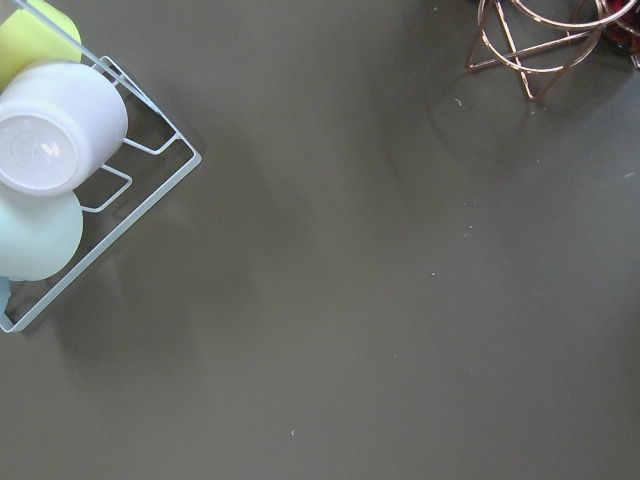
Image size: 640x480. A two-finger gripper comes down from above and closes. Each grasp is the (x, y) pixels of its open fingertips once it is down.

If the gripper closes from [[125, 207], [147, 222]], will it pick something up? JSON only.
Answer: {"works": true}

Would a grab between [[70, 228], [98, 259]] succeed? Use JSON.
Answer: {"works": false, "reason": "off_balance"}

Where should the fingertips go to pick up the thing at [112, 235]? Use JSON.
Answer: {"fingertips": [[130, 200], [154, 218]]}

